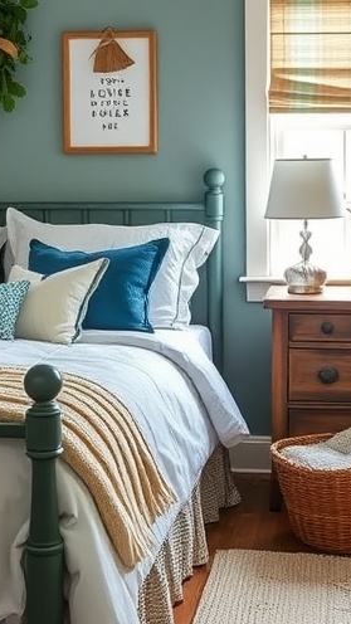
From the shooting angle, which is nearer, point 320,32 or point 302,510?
point 302,510

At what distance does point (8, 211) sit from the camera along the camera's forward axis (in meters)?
4.75

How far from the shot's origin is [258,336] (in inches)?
195

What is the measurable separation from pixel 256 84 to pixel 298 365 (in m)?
1.20

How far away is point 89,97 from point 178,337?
48.8 inches

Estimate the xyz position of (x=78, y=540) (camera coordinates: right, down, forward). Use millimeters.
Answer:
(-201, 473, 2519)

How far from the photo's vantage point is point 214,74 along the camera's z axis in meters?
4.84

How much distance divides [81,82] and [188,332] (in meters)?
1.22

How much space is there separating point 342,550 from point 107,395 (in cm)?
125

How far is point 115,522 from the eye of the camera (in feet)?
8.65

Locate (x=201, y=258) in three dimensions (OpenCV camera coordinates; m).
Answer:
(0.10, -0.21, 4.60)

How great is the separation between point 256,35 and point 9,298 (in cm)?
156

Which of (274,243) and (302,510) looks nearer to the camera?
(302,510)

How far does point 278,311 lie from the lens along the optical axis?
4.34 meters

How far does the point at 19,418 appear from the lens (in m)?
2.61

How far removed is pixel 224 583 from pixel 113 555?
1120mm

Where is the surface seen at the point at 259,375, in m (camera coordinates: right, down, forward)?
(0.35, 0.26, 4.96)

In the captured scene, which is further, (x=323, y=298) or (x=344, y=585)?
(x=323, y=298)

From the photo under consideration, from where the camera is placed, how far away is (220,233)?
4.90 metres

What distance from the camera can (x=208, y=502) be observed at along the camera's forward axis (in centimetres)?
434

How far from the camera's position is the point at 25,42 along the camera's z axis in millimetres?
4892
